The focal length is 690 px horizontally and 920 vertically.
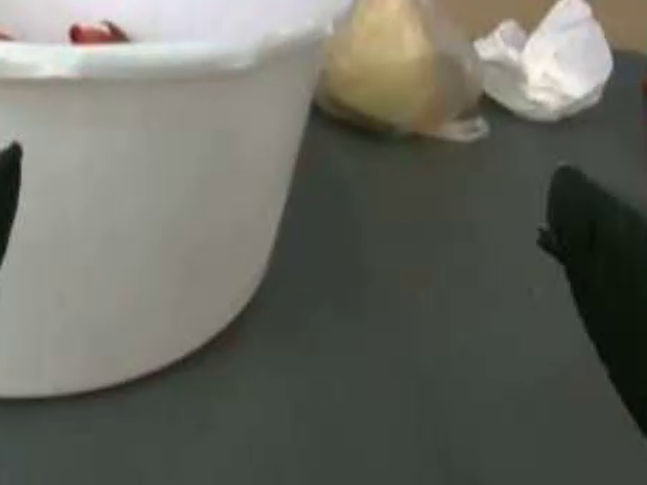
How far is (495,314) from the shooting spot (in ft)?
0.918

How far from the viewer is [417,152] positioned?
1.249ft

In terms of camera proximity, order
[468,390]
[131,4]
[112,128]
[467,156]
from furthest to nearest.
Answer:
[467,156] > [131,4] > [468,390] > [112,128]

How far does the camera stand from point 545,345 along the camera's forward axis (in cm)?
27.0

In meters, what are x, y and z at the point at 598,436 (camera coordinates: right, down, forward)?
(0.088, 0.047, 0.239)

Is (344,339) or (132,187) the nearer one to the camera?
(132,187)

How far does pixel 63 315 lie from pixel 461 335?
14.8cm

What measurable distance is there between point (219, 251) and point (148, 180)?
0.041 metres

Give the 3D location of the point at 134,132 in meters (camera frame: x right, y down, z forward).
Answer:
(-0.045, -0.020, 0.158)

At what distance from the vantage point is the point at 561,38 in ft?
1.459

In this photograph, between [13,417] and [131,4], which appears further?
[131,4]

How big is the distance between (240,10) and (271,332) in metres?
0.115

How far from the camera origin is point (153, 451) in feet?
0.639

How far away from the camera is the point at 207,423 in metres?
0.207

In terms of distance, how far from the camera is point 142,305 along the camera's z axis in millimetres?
192

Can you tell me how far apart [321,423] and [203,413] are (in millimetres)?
37

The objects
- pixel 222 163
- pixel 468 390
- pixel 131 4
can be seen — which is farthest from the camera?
pixel 131 4

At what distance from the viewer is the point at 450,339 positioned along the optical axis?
0.262 meters

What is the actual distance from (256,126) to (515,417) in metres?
0.116

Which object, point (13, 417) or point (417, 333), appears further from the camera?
point (417, 333)

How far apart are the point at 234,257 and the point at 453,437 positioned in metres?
0.081

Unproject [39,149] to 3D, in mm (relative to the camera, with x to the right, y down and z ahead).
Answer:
(-65, -16, 149)

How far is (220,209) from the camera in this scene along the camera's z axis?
0.641 feet
